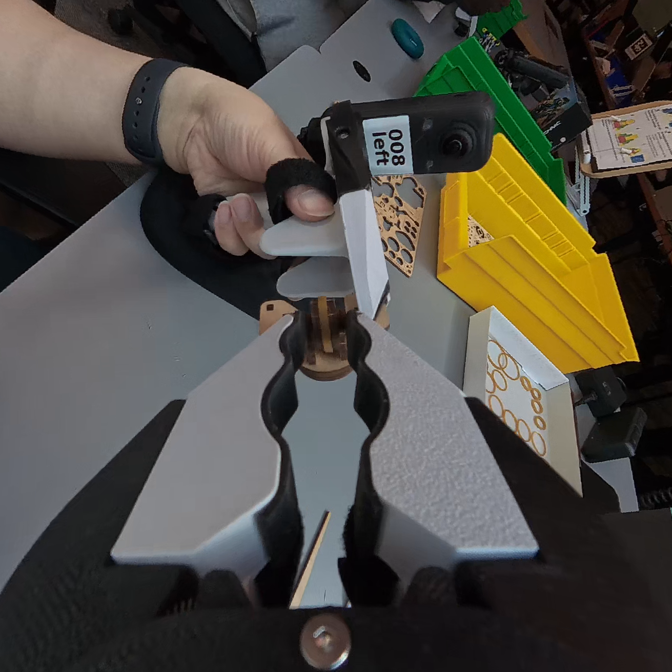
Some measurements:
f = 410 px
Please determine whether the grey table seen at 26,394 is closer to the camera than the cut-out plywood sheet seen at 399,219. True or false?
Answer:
True
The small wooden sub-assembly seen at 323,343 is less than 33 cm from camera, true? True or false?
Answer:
True
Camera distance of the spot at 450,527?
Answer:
6.6 cm
